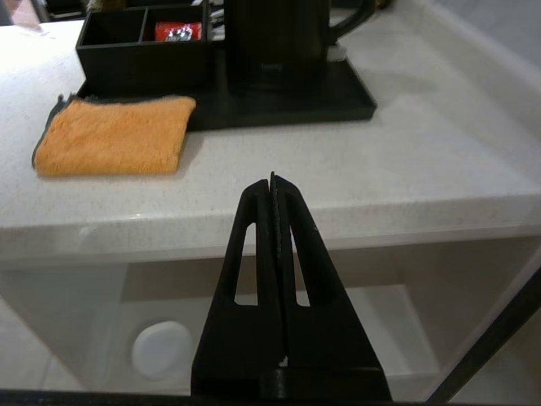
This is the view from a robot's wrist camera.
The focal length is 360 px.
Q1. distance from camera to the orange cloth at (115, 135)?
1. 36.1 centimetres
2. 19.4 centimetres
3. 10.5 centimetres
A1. 1

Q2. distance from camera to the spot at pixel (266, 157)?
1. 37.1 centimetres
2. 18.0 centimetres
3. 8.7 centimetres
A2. 1

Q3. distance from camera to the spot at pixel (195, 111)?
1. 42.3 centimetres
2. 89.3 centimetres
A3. 1

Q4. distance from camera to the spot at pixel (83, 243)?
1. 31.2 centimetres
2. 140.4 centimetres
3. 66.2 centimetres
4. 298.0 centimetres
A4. 1

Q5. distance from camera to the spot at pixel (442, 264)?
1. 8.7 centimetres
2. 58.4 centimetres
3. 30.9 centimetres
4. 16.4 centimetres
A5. 2

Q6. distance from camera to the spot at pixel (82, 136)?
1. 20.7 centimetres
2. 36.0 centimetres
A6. 2

